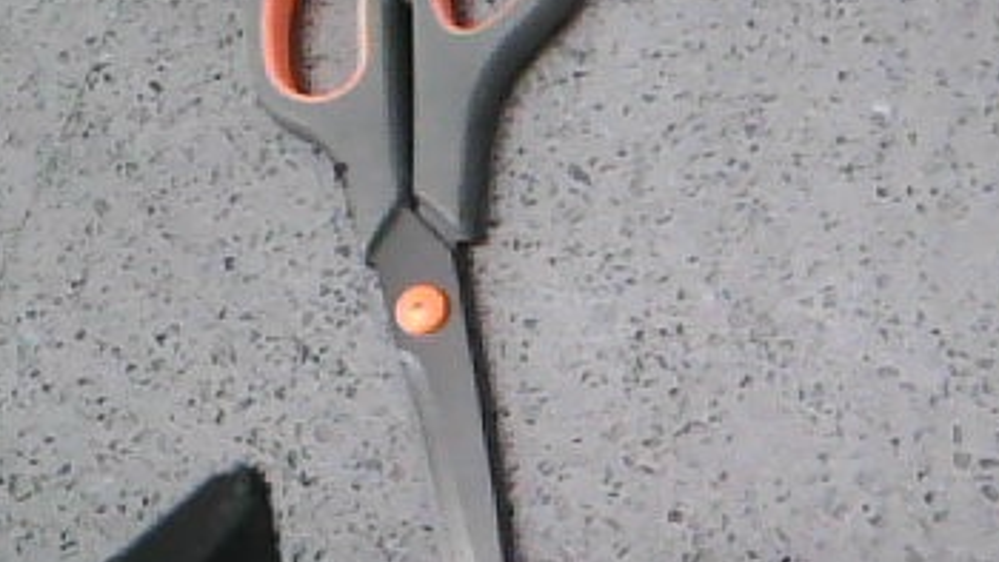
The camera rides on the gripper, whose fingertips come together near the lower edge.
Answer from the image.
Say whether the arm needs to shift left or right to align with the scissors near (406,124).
left
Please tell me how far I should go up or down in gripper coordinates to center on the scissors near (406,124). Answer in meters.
0.020 down
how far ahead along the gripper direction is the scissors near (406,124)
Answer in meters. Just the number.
0.178
